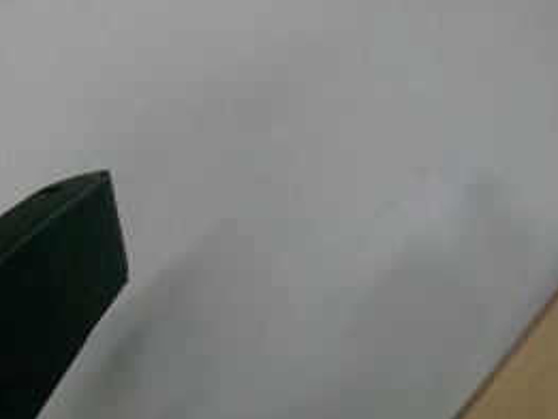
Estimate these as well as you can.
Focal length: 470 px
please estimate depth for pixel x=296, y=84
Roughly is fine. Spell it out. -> Fourteen centimetres
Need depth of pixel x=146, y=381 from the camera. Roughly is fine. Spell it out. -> Eleven centimetres
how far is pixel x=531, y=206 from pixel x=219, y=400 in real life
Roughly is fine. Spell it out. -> Ten centimetres
